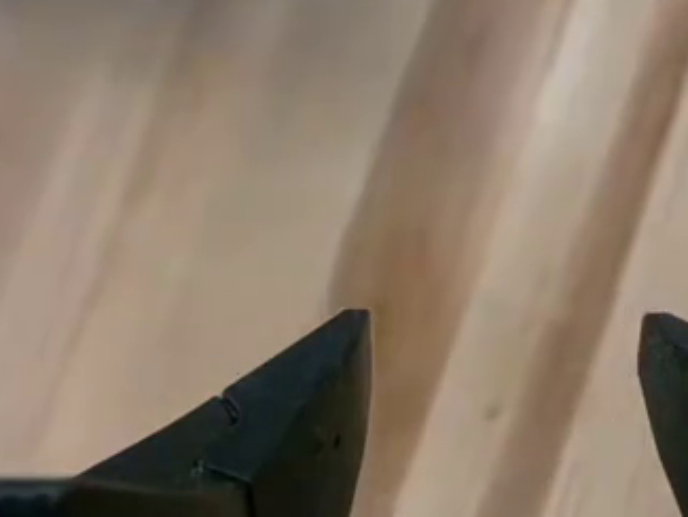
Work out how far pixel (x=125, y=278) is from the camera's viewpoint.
Maybe 22.6 cm.
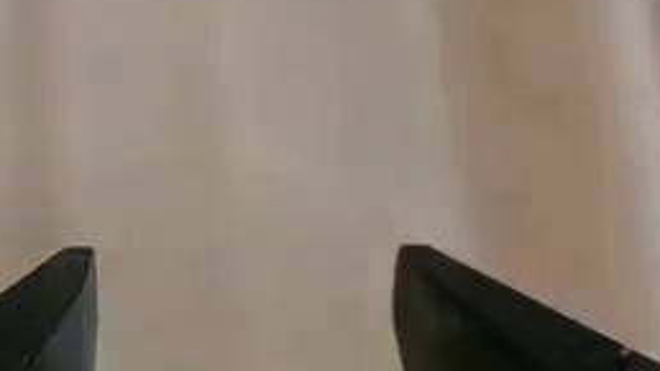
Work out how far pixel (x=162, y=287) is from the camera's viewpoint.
Maybe 15.4 cm.
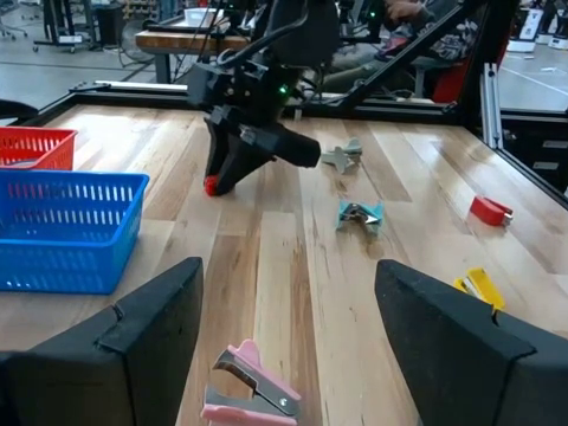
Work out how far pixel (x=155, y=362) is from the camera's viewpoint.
Maybe 6.8 cm.
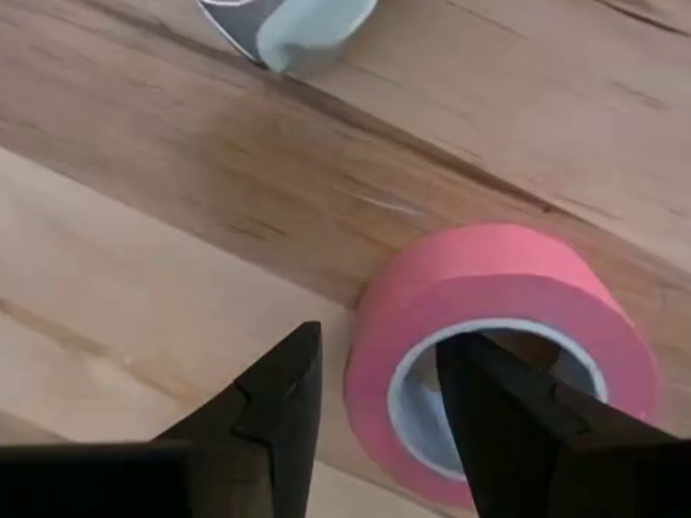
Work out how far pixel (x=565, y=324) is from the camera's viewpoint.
Maybe 8.5 cm.
